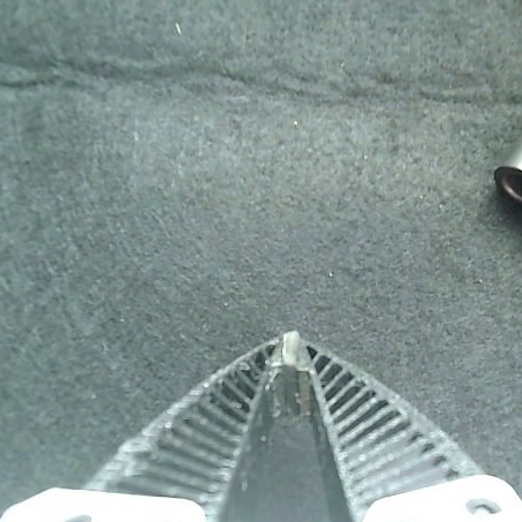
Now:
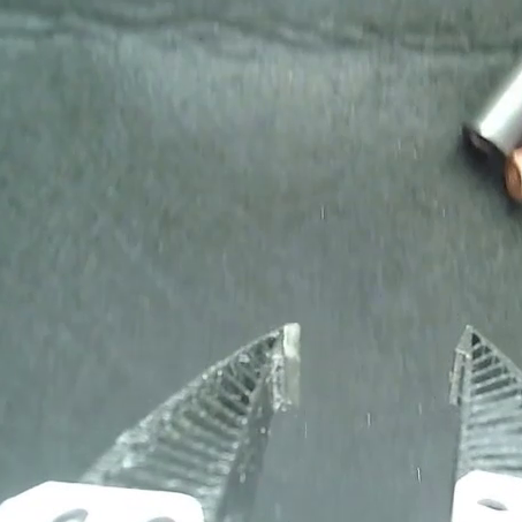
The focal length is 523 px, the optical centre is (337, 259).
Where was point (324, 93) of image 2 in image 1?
[333, 142]
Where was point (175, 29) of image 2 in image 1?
[171, 79]
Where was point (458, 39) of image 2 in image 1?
[479, 89]
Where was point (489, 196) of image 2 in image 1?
out of view
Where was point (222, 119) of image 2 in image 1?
[215, 168]
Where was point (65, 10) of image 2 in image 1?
[53, 62]
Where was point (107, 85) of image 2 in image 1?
[88, 133]
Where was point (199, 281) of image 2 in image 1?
[169, 361]
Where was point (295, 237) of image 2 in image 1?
[295, 305]
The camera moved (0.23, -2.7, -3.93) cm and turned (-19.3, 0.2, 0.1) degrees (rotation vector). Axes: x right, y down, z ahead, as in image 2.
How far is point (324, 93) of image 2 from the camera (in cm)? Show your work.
In image 1: (333, 142)
Lens distortion: small
With the camera's turn undone = (333, 142) rotated by (19.3, -0.2, -0.1) degrees = (330, -67)
Parallax in y = -67 - 93 = -160 px
Pixels from centre = -67 - 259 = -326 px
Depth = (focal length · move down - pixels from centre · move ahead) / parallax = (523 · (-2.7) - (-326) · (-3.93)) / (-160) = (-1412.1 - 1281.18) / (-160) = -2693.28 / (-160) = 16.8 cm
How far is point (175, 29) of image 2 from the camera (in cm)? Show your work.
In image 1: (171, 79)
Lens distortion: small
With the camera's turn undone = (171, 79) rotated by (19.3, -0.2, -0.1) degrees = (134, -154)
Parallax in y = -154 - 29 = -183 px
Pixels from centre = -154 - 259 = -413 px
Depth = (focal length · move down - pixels from centre · move ahead) / parallax = (523 · (-2.7) - (-413) · (-3.93)) / (-183) = (-1412.1 - 1623.09) / (-183) = -3035.19 / (-183) = 16.6 cm
